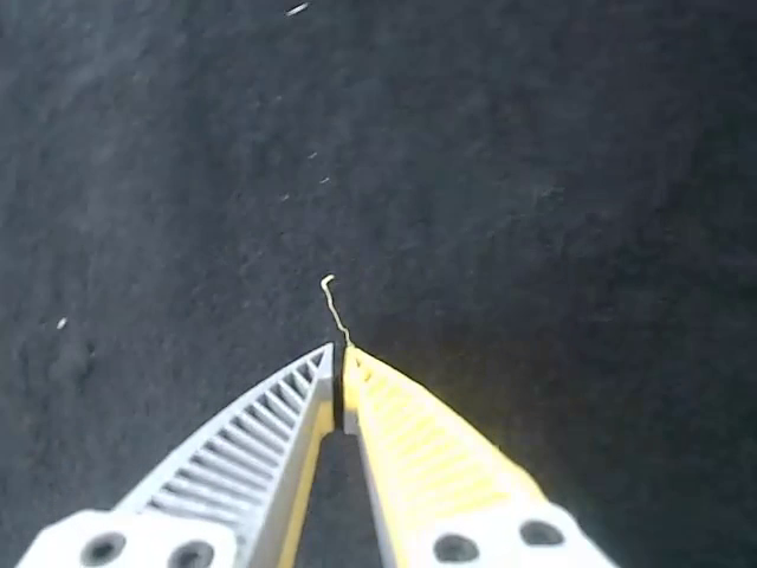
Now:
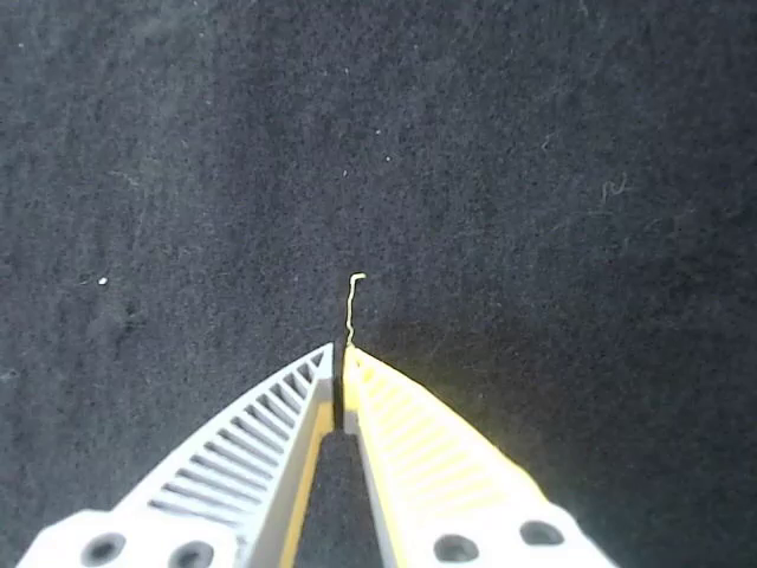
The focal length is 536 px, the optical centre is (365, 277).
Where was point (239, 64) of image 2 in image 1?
[173, 102]
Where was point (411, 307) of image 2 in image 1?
[359, 322]
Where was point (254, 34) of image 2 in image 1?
[185, 73]
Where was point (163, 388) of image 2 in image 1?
[128, 424]
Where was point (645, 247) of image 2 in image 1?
[574, 244]
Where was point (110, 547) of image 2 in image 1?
on the gripper
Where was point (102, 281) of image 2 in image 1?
[61, 323]
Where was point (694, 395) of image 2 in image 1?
[635, 382]
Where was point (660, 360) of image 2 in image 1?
[599, 351]
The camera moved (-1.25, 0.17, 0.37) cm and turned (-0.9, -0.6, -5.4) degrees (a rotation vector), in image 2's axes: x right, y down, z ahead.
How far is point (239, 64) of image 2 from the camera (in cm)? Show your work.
Match in image 1: (173, 102)
Lens distortion: small
Without the rotation = (173, 102) rotated by (0.9, 0.6, 5.4) degrees = (196, 76)
Parallax in x = 196 − 239 = -43 px
Pixels from centre = 196 − 365 = -169 px
Depth = (focal length × move right − pixels from centre × move ahead) / parallax = (536 × (-1.25) − (-169) × 0.37) / (-43) = (-670 − (-62.53)) / (-43) = -607.47 / (-43) = 14.1 cm
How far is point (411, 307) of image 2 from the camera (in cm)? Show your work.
Match in image 1: (359, 322)
Lens distortion: small
Without the rotation = (359, 322) rotated by (0.9, 0.6, 5.4) degrees = (361, 313)
Parallax in x = 361 − 411 = -50 px
Pixels from centre = 361 − 365 = -4 px
Depth = (focal length × move right − pixels from centre × move ahead) / parallax = (536 × (-1.25) − (-4) × 0.37) / (-50) = (-670 − (-1.48)) / (-50) = -668.52 / (-50) = 13.4 cm
